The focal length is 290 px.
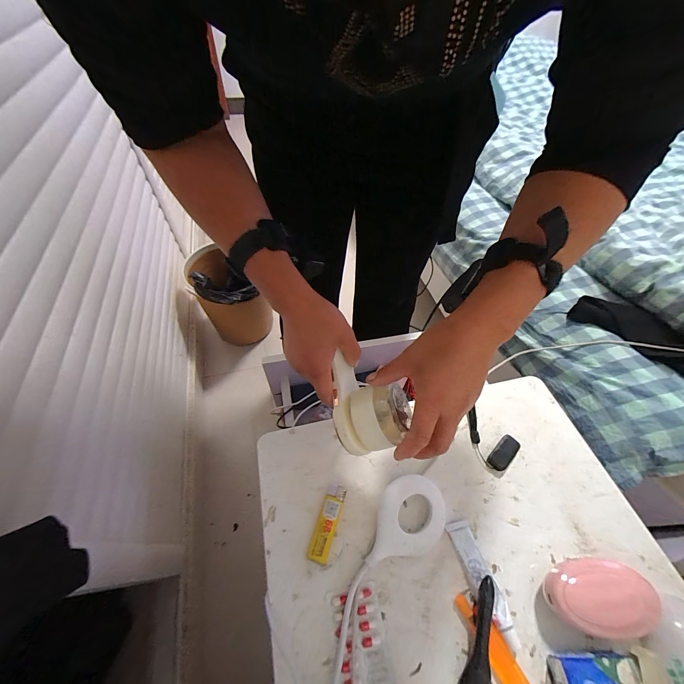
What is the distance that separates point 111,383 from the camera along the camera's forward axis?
495mm

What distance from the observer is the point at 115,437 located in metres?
0.481

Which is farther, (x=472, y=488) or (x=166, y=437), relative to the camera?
(x=166, y=437)

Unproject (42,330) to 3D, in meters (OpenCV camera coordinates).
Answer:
(-0.385, -0.015, 0.373)

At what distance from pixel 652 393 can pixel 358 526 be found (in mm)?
510

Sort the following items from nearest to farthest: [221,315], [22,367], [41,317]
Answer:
[22,367] < [41,317] < [221,315]

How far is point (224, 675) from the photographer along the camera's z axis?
0.569 metres

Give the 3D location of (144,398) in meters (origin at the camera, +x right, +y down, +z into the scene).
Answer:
(-0.408, 0.117, 0.599)

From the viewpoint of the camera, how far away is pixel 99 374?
470mm

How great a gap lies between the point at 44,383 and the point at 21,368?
3.5cm

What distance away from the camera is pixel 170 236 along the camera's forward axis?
0.960 meters

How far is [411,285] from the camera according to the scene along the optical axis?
604mm

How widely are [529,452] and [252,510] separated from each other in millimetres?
687

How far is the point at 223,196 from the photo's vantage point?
30.5cm

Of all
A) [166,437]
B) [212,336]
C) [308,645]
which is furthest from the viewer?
[212,336]

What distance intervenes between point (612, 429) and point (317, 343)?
50.3 centimetres

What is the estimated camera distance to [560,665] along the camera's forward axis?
28.1 centimetres

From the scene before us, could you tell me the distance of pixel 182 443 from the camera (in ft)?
2.398

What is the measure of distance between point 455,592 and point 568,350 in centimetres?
45.6

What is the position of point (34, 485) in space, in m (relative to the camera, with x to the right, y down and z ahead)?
(-0.345, 0.161, 0.326)

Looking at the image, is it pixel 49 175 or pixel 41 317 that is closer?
pixel 41 317

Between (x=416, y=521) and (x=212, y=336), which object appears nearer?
(x=416, y=521)

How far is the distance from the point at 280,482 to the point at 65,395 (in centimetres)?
31.6
